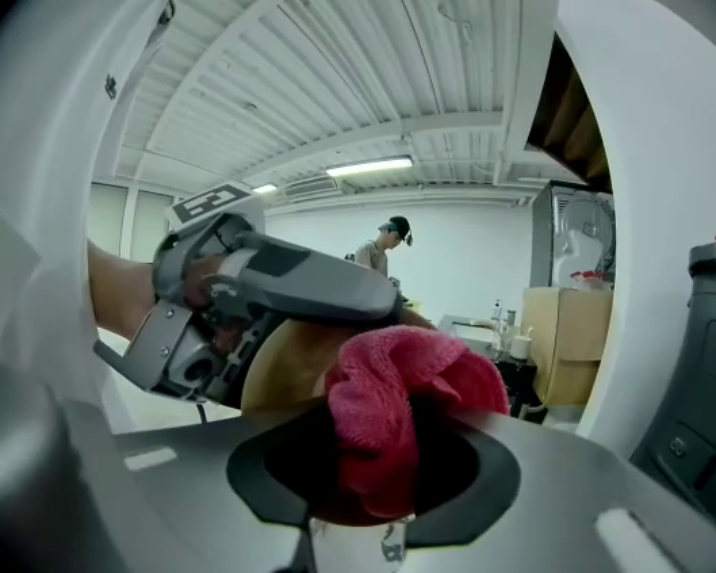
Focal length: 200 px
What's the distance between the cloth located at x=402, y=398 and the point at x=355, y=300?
~0.05 m
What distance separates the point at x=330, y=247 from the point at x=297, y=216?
~1.22 m
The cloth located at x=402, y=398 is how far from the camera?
~0.07 m
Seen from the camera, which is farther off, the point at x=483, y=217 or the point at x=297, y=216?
The point at x=297, y=216
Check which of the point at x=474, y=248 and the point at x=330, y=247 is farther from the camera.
The point at x=330, y=247
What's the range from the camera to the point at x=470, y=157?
~2.23 m
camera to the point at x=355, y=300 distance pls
~0.09 m
